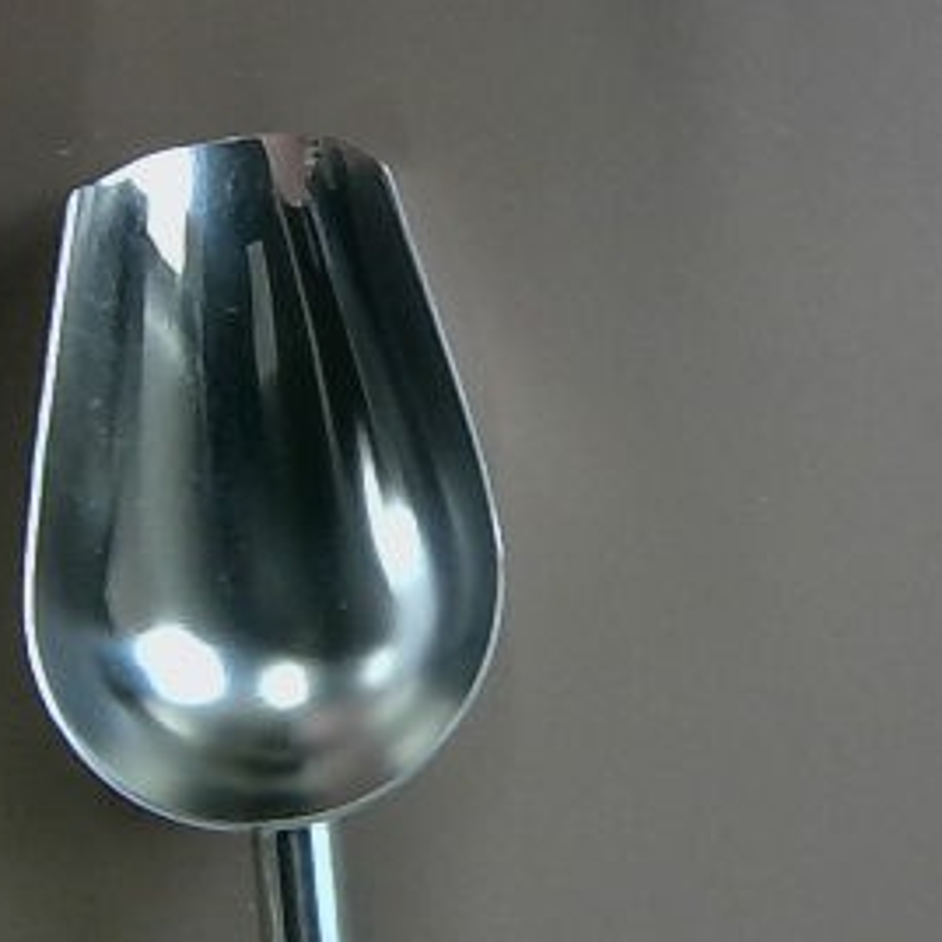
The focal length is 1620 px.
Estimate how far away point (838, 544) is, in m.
0.368
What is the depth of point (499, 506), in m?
0.368
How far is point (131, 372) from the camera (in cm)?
34.2
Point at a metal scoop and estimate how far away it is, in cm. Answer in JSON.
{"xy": [264, 541], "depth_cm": 34.0}
